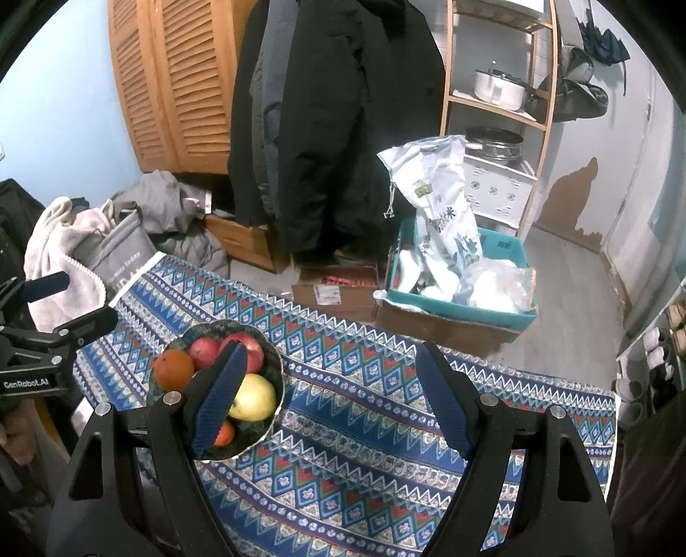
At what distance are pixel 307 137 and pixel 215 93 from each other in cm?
38.3

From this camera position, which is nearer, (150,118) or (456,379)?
(456,379)

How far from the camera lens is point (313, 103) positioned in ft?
1.434

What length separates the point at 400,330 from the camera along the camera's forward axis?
0.602 metres

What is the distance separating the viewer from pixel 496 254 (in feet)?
2.055

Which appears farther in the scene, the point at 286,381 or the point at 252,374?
the point at 286,381

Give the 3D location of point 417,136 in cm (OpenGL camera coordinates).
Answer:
(19.5, 32.3, -52.3)

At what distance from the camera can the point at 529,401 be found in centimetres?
30.6

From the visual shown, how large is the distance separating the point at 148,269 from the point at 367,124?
0.617m

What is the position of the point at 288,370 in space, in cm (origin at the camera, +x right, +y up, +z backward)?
(-7.0, -14.9, -40.2)

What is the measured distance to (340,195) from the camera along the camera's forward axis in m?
0.639

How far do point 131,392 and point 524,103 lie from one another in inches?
48.75

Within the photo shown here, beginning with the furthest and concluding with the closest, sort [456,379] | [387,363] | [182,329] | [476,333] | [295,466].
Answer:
[476,333] → [182,329] → [387,363] → [295,466] → [456,379]

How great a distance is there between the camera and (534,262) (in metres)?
1.053

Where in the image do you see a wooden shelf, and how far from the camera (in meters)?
(497, 112), 0.470 meters

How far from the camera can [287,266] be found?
3.497 feet

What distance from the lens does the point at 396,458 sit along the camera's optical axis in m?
0.296

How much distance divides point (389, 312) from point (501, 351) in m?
0.535

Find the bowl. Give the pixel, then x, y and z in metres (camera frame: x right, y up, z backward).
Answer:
(275, 364), at (-0.084, -0.129, -0.369)
